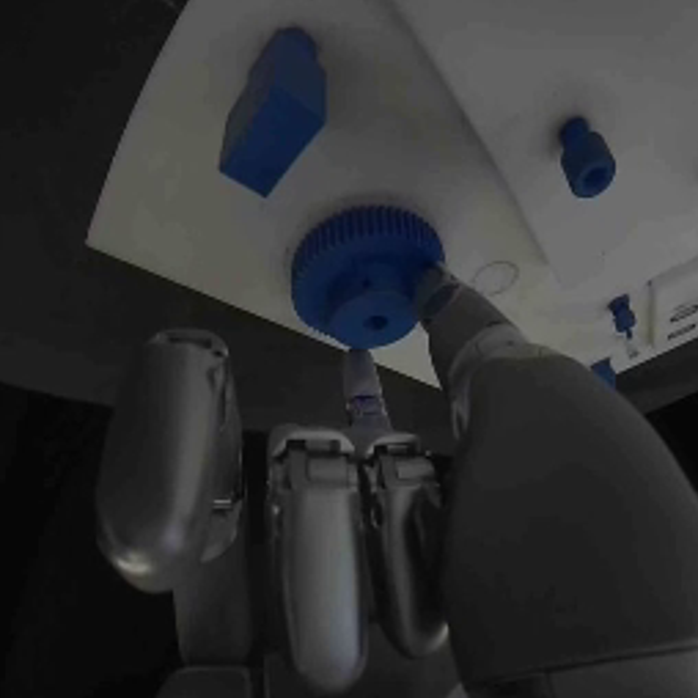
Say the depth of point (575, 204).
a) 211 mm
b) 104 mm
b

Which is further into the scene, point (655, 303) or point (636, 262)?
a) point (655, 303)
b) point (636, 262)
a

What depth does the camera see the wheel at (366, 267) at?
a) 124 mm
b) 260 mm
a

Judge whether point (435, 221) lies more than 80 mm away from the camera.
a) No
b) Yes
b

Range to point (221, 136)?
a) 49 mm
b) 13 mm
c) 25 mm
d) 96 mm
d

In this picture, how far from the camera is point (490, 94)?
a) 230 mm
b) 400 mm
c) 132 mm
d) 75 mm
d

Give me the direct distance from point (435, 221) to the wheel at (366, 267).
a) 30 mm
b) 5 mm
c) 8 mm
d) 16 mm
a

